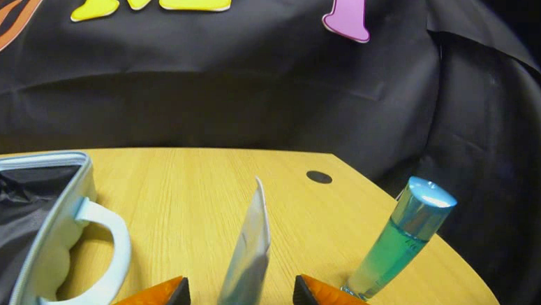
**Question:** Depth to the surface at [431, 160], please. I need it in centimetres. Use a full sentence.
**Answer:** From where the picture was taken, the surface at [431, 160] is about 55.9 centimetres away.

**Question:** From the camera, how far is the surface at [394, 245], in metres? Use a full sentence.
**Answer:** In camera coordinates, the surface at [394, 245] has a depth of 0.126 metres.

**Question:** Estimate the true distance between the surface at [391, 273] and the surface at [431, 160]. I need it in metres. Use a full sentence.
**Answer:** Between the surface at [391, 273] and the surface at [431, 160], the distance is 0.594 metres.

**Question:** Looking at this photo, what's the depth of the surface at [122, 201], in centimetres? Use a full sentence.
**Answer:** The surface at [122, 201] appears at a camera distance of 24.1 centimetres.

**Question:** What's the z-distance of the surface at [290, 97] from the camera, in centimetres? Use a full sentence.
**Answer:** The surface at [290, 97] sits 49.9 centimetres from the camera.

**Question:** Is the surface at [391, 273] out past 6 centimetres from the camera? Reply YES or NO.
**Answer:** YES

